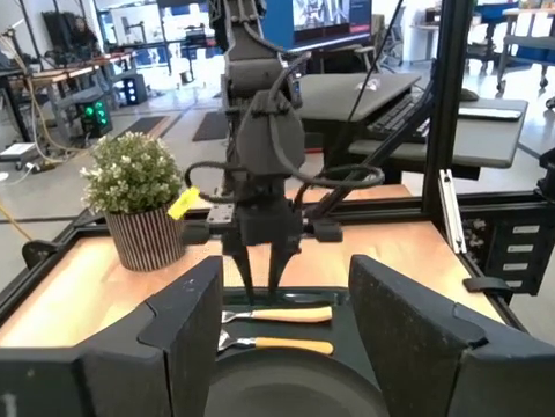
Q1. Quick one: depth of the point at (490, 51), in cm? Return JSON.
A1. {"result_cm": 498.8}

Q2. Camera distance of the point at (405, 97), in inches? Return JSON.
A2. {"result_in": 52.6}

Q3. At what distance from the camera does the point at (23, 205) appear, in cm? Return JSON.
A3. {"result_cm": 346.1}

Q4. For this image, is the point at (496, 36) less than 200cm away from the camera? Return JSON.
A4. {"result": false}

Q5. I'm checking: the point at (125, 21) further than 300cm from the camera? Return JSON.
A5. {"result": true}

